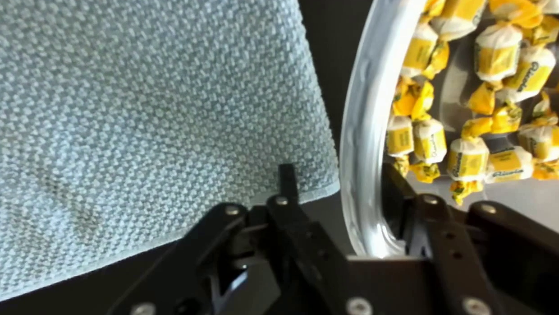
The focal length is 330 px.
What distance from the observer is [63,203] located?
6.70 inches

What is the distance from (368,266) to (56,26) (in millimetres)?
147

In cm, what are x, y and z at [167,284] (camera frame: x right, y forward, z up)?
(-2.8, 8.4, -3.2)

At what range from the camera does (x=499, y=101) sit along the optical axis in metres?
0.168

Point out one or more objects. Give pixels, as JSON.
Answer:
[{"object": "clear bowl", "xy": [363, 129]}]

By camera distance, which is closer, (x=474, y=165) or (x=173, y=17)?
(x=173, y=17)

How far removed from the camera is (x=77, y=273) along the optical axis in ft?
0.632

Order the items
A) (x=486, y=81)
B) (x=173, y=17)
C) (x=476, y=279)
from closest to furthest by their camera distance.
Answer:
(x=476, y=279) → (x=173, y=17) → (x=486, y=81)

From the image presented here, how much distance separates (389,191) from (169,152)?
0.351ft

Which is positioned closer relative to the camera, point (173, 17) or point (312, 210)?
point (173, 17)

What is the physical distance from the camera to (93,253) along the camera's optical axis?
7.34 inches

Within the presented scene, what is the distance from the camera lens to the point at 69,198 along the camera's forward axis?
0.549ft

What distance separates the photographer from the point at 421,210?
0.122 meters

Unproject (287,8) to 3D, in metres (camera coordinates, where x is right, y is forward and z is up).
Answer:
(0.003, 0.138, 0.062)

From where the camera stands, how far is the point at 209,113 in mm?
156

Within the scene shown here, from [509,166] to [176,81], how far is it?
0.590 ft

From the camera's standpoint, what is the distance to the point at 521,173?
183 millimetres

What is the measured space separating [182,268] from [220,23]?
9.9cm
